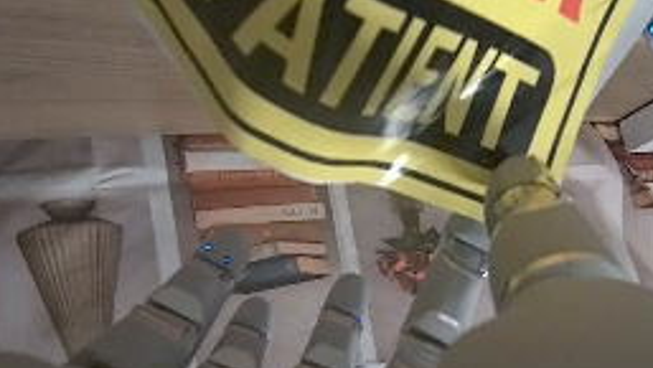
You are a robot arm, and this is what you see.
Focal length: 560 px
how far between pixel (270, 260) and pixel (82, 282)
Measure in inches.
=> approximately 6.3 in
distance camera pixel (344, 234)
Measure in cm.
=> approximately 56.7 cm
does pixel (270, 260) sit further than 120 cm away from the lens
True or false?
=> false
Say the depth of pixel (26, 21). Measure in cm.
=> approximately 35.8 cm
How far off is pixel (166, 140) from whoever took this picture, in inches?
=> approximately 20.9 in
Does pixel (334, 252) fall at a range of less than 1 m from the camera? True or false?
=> true
